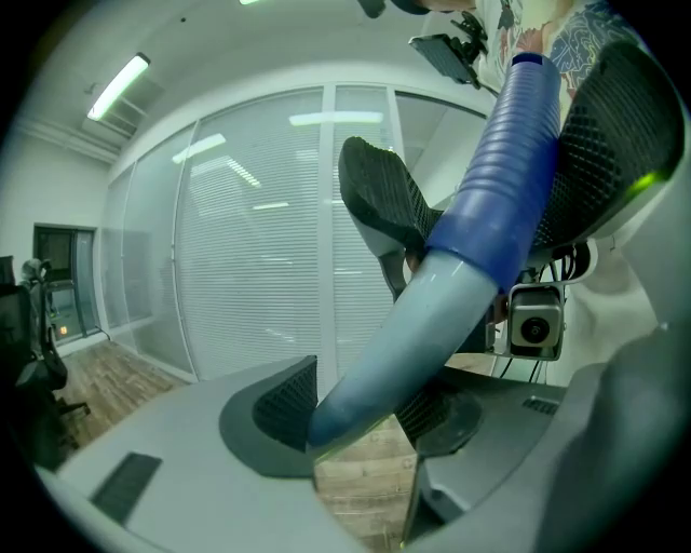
Operator: Camera distance of the pale shaft @ (421, 325)? No need to be exact.
Robot: ~0.06 metres
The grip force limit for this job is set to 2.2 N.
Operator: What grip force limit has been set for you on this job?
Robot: The grip force limit is set to 2.2 N.
Operator: Find the distance between the surface at (377, 129) and the camera. No need to be exact.
Robot: ~0.91 metres
Operator: Which is the closer of the two, the surface at (393, 369) or the surface at (207, 336)?
Robot: the surface at (393, 369)
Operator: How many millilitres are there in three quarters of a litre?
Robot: Three quarters of a litre is 750 millilitres.
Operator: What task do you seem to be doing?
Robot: Gripping or handling a tube-like object
Operator: Can you tell how far the surface at (279, 302) is from the camera? No need to be exact.
Robot: ~0.99 metres
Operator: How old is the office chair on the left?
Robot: I can't tell the chair's age from this photo.
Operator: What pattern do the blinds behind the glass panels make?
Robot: Thin horizontal lines
